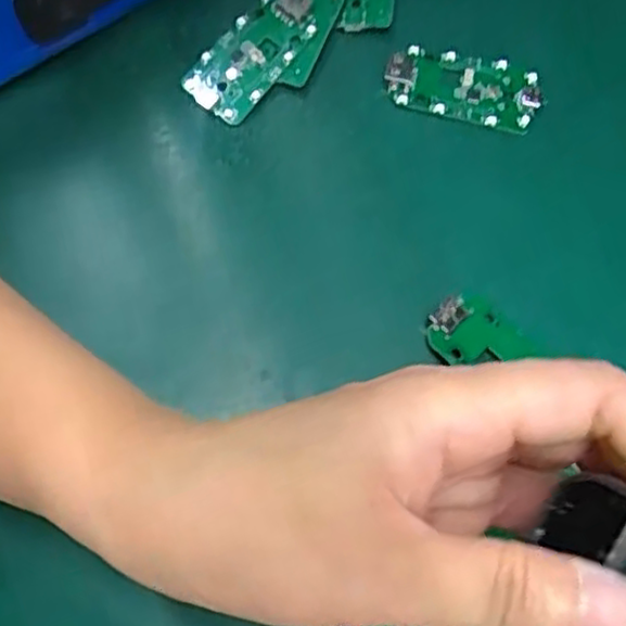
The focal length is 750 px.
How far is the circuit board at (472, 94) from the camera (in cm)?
31.6
